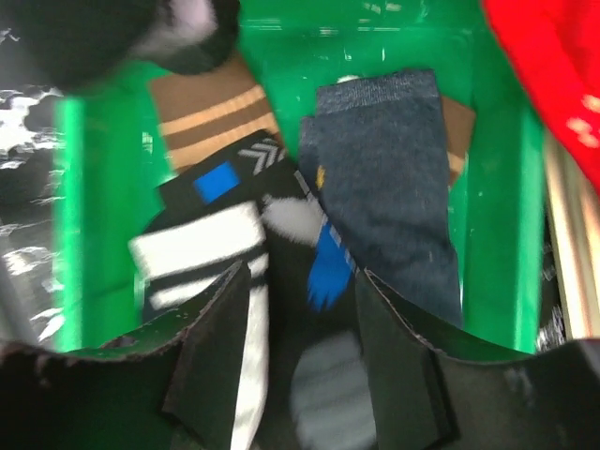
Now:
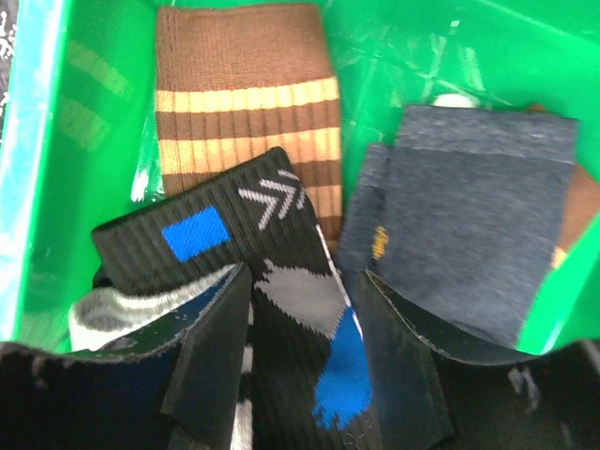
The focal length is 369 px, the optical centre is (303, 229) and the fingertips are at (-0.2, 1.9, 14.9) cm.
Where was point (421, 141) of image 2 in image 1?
[330, 107]
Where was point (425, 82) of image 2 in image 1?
[320, 72]
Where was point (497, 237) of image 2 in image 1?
[398, 154]
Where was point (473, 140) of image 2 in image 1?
[363, 97]
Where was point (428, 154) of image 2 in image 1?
[337, 113]
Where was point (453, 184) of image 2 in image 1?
[357, 126]
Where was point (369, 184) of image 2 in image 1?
[306, 141]
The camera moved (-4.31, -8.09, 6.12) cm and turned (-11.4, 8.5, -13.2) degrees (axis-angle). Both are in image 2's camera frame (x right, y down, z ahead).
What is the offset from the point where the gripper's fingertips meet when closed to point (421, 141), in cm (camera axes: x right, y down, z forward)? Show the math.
Same point in image 1: (330, 107)
Lens distortion: small
Without the rotation = (330, 107) rotated by (11.4, -8.5, 13.2) degrees = (314, 24)
Disparity in y = 24 - 141 = -117 px
Pixels from centre = 24 - 229 = -205 px
Depth = (focal length * move down - pixels from centre * move ahead) / disparity = (369 * (-8.09) - (-205) * 6.12) / (-117) = (-2985.21 - (-1254.6)) / (-117) = -1730.61 / (-117) = 14.8 cm
Right of the camera = (x - centre x) * depth / focal length = (421 - 303) * 14.8 / 369 = 4.7 cm
Down from the camera = (y - centre y) * depth / focal length = (141 - 229) * 14.8 / 369 = -3.5 cm
Offset = (right, down, depth) - fingertips = (4.7, -3.5, 14.8) - (-0.2, 1.9, 14.9) = (4.9, -5.4, -0.1) cm
If I closed now, would that point be between the fingertips? no
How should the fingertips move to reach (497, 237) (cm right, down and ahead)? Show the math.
Same point in image 1: (398, 154)
Lens distortion: small
Without the rotation = (398, 154) rotated by (11.4, -8.5, 13.2) degrees = (369, 96)
Disparity in y = 96 - 237 = -141 px
Pixels from centre = 96 - 229 = -133 px
Depth = (focal length * move down - pixels from centre * move ahead) / disparity = (369 * (-8.09) - (-133) * 6.12) / (-141) = (-2985.21 - (-813.96)) / (-141) = -2171.25 / (-141) = 15.4 cm
Right of the camera = (x - centre x) * depth / focal length = (497 - 303) * 15.4 / 369 = 8.1 cm
Down from the camera = (y - centre y) * depth / focal length = (237 - 229) * 15.4 / 369 = 0.3 cm
Offset = (right, down, depth) - fingertips = (8.1, 0.3, 15.4) - (-0.2, 1.9, 14.9) = (8.3, -1.6, 0.5) cm
If I closed now, would that point be between the fingertips? no
